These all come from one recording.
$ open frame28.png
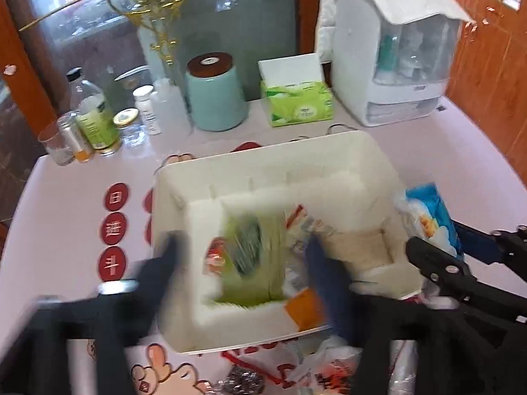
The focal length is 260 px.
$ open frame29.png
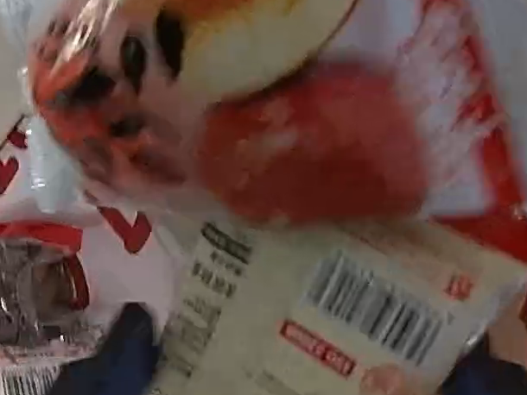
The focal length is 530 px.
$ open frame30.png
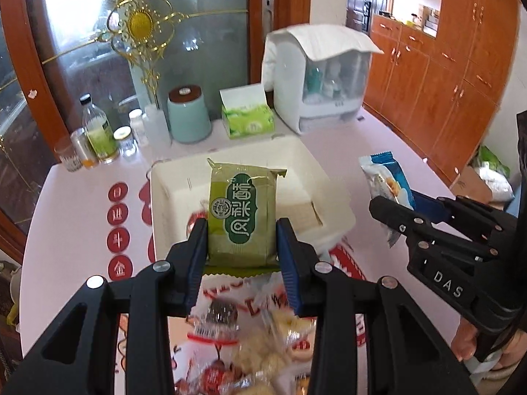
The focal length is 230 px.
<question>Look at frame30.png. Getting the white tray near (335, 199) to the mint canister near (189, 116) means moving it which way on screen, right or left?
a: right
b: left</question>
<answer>b</answer>
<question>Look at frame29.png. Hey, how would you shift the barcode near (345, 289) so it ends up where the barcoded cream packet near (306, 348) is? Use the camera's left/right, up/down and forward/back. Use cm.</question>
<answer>0.7 cm to the left / 1.2 cm down / 0.1 cm forward.</answer>
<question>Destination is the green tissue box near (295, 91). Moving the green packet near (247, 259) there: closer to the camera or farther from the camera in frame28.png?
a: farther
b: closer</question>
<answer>a</answer>
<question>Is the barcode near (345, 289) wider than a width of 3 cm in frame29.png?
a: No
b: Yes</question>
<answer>a</answer>
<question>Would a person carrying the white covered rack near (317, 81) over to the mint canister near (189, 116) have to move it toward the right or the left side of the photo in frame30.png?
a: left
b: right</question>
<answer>a</answer>
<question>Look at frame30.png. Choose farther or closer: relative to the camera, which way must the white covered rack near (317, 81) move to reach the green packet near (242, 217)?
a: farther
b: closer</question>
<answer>b</answer>
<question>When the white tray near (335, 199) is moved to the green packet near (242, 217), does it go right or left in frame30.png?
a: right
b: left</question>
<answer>b</answer>
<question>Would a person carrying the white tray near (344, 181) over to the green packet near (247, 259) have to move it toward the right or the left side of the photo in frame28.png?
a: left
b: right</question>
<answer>a</answer>
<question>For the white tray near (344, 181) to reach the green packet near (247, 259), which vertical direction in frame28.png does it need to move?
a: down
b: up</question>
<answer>a</answer>
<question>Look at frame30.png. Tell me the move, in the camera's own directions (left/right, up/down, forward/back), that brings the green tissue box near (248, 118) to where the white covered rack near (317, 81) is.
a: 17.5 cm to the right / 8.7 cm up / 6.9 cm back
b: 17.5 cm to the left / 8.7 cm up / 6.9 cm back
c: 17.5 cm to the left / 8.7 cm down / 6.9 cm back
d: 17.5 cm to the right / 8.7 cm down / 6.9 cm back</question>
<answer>a</answer>
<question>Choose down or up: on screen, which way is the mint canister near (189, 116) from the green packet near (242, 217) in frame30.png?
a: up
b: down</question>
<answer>a</answer>
